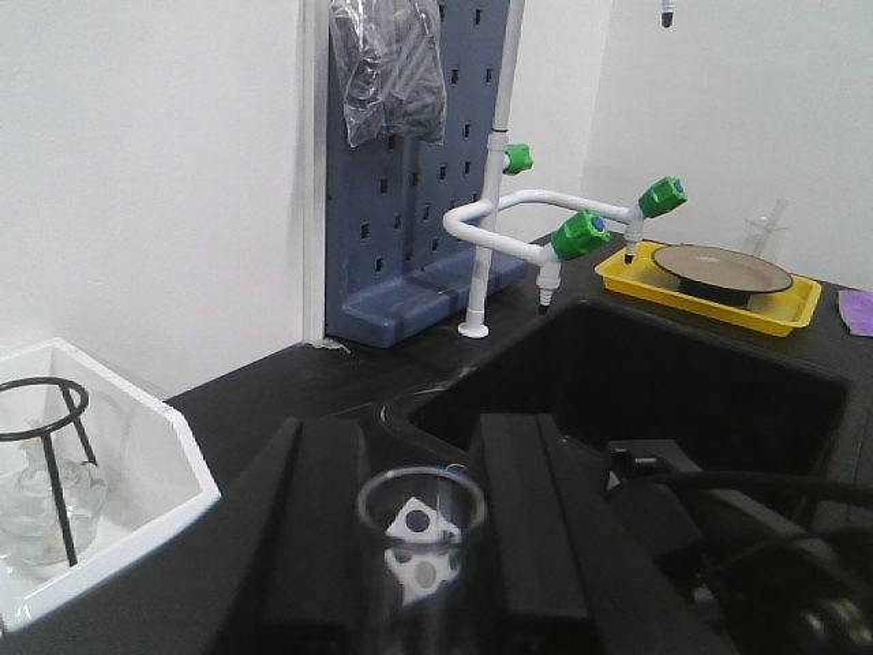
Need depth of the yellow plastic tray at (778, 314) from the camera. about 1.053 m
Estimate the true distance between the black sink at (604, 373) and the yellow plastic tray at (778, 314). about 0.278 m
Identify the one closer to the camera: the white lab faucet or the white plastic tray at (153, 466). the white plastic tray
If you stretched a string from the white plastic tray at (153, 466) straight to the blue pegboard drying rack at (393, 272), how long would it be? about 0.503 m
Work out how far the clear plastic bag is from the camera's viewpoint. about 0.766 m
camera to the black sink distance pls about 1.068 m
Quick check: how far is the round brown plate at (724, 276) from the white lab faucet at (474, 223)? about 0.517 m
